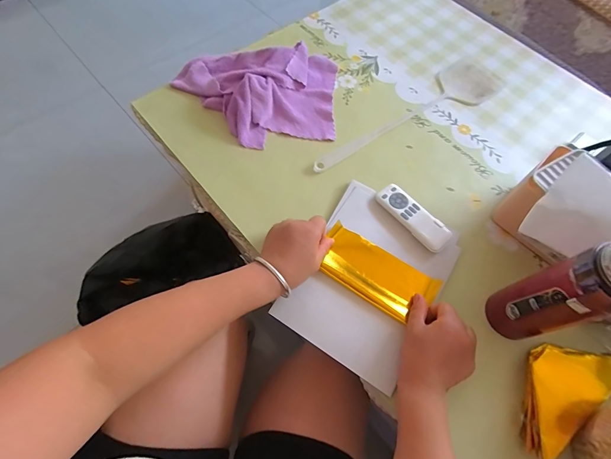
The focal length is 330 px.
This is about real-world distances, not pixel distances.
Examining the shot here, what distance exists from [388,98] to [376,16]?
252 millimetres

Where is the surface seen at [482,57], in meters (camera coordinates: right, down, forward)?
(0.390, -0.378, 0.732)

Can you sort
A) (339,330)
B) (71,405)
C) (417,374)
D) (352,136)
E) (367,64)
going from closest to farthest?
(71,405), (417,374), (339,330), (352,136), (367,64)

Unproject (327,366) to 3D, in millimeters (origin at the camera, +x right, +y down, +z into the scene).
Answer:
(34, 209, 508)

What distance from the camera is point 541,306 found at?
0.373 meters

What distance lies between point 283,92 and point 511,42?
56.1cm

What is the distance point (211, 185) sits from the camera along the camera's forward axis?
0.572 m

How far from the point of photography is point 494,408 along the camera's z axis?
0.416 m

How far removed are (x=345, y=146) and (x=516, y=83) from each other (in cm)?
41.4

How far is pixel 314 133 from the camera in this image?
605mm

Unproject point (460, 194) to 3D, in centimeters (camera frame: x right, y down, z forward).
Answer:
(26.2, -6.0, 56.4)

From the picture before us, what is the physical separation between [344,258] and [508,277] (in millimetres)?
246

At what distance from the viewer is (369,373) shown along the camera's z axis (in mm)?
421

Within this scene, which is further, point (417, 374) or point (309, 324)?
point (309, 324)

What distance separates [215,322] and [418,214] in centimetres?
33.6

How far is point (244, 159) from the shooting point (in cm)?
58.4

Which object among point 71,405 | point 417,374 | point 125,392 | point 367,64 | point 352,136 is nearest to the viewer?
point 71,405

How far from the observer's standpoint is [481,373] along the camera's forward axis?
44.1 cm

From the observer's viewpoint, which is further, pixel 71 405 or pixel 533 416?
pixel 533 416

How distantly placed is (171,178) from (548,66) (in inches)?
41.30

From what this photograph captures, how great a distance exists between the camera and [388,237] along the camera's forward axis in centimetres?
51.7

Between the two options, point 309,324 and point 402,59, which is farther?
point 402,59

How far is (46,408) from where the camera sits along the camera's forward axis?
0.252m
